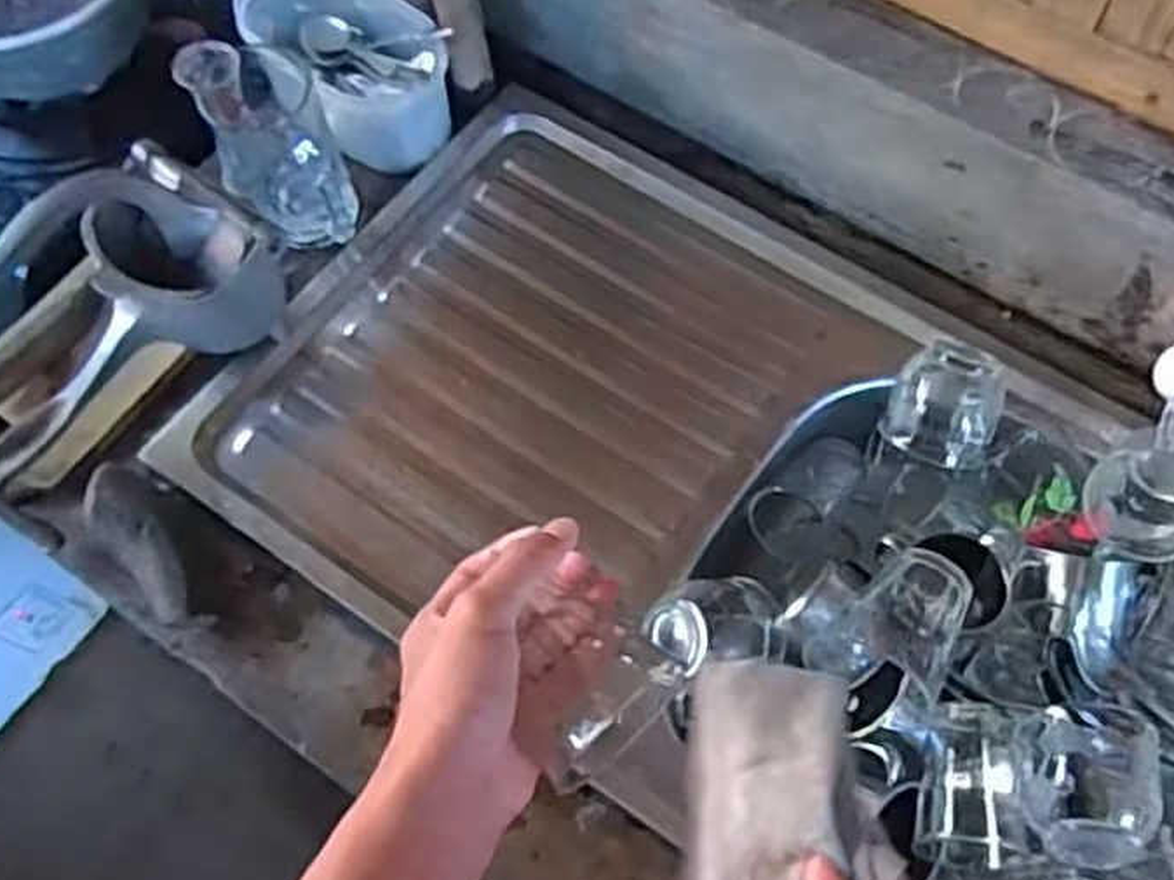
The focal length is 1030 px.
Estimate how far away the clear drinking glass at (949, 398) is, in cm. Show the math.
Edge pixels: (969, 347), (924, 461)
Physical size ≈ 8.1 cm
Apparent size = √((969 - 924)² + (461 - 347)²) = 123 px
Distance = focal length · physical size / apparent size = 1030 · 8.1 / 123 = 67.8 cm
